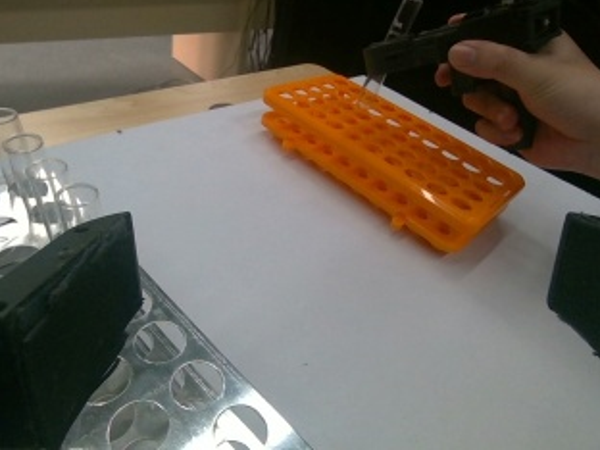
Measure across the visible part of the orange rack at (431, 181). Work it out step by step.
Actual span: about 24.2 cm
Edge pixels: (266, 91), (491, 220)
Span in pixels = sqrt((491 - 266)^2 + (220 - 91)^2) = 259 px
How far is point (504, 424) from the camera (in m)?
0.246
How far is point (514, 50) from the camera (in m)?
0.285
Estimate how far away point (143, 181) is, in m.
0.349
